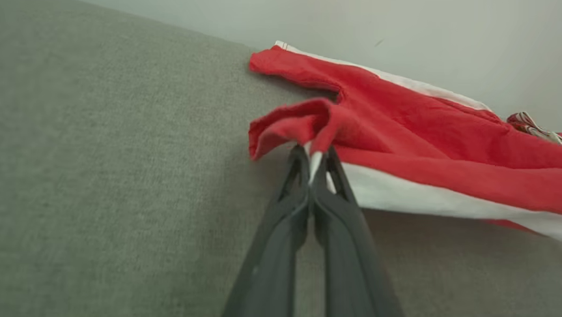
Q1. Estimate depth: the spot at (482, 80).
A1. Around 55.7 cm.

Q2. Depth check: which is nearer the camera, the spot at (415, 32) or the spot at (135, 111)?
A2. It looks like the spot at (135, 111) is nearer.

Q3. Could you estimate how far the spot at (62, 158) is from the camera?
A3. 15.7 cm or so.

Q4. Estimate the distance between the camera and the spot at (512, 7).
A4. 45.8 cm, roughly.

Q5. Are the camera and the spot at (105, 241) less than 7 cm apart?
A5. no

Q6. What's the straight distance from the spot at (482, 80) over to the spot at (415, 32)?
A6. That's roughly 19.4 cm.

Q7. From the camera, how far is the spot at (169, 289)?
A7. Close to 13.6 cm.

